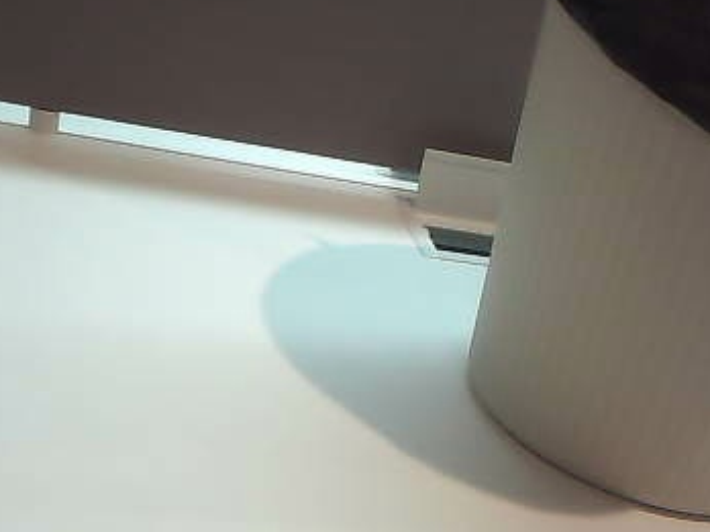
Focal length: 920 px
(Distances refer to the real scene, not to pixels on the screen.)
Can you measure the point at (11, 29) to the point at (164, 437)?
43.9 cm
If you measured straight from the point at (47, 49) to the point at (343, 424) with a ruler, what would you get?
43.9 cm
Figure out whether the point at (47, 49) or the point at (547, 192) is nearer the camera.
The point at (547, 192)
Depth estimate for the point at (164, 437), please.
42.6 cm
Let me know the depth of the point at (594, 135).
41.7 cm
